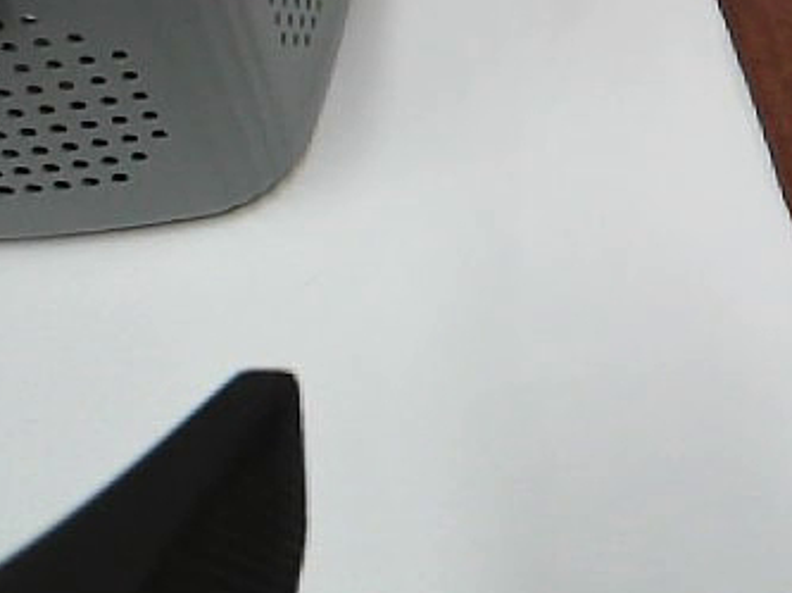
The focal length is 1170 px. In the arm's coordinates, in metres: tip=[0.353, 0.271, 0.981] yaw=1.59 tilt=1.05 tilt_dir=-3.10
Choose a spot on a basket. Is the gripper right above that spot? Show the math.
Basket: pixel (98, 3)
Going straight down, the gripper lands: below the image
Error right in the image ~ -0.146 m
Error up in the image ~ 0.214 m
Image right, in the arm's axes = (cos(yaw), sin(yaw)) = (cos(1.59), sin(1.59)) = (-0.019, 1.000)
Image up, in the arm's axes = (-sin(yaw), cos(yaw)) = (-1.000, -0.019)
Move = error right * image right + error up * image up = -0.146 * (-0.019, 1.000) + 0.214 * (-1.000, -0.019) = (-0.211, -0.150) m
Goal = tip + move = (0.353, 0.271) + (-0.211, -0.150) = (0.142, 0.121) m
Length of the move = sqrt((-0.211)**2 + (-0.150)**2) = 0.259 m
Lined up (within 0.02 m)? 0.259 >= 0.02, so no
